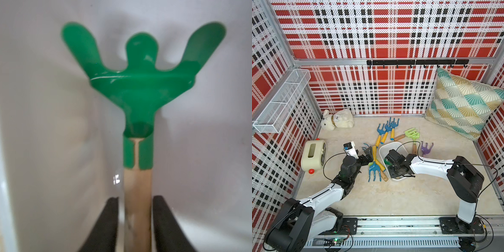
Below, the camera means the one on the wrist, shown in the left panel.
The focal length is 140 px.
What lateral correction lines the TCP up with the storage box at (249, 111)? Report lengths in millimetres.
right: 73 mm
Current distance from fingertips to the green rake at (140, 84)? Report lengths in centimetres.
about 7 cm
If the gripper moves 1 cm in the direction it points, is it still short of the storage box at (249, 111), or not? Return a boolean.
true
